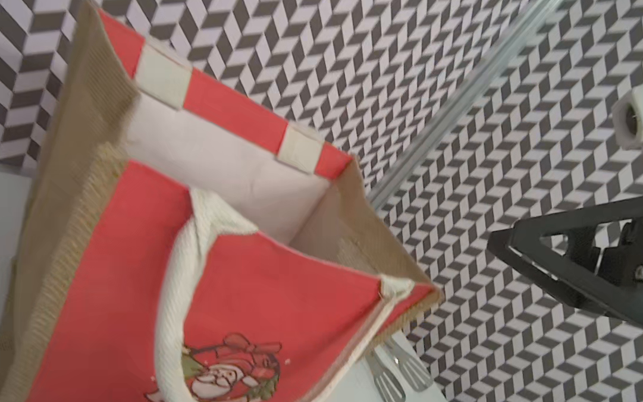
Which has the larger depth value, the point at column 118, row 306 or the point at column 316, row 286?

The point at column 316, row 286.

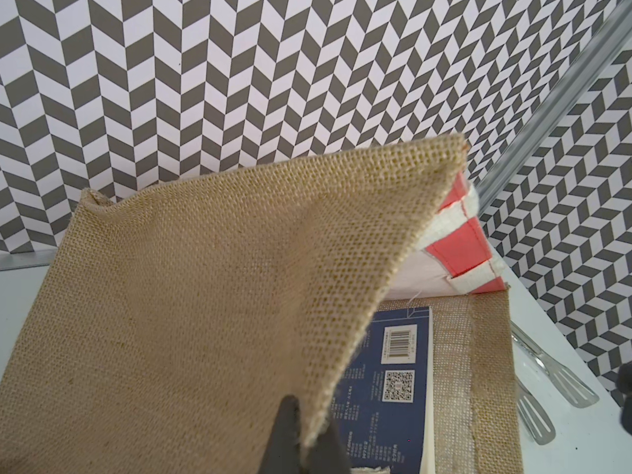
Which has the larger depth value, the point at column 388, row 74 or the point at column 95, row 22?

The point at column 388, row 74.

